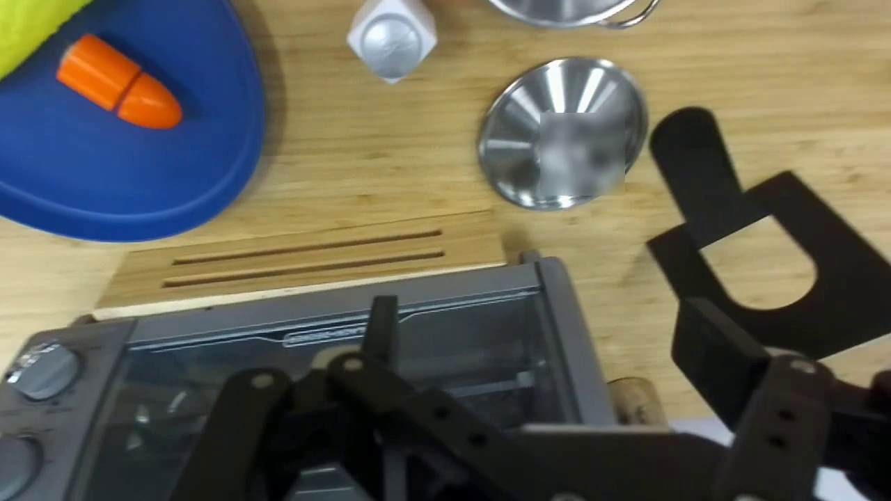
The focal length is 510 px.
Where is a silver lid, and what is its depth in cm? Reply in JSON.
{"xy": [564, 126], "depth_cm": 36.4}
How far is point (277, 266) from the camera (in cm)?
39.5
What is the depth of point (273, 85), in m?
0.340
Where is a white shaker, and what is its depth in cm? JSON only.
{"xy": [391, 39], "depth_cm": 25.8}
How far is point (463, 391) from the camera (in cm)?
41.7
